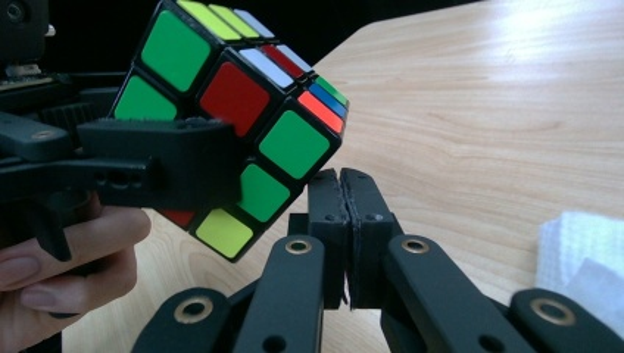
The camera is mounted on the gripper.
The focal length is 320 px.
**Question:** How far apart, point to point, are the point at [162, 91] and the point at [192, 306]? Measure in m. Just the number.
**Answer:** 0.064

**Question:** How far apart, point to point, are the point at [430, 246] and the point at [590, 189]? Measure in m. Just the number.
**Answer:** 0.158

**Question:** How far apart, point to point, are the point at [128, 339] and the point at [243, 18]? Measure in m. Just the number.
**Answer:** 0.251

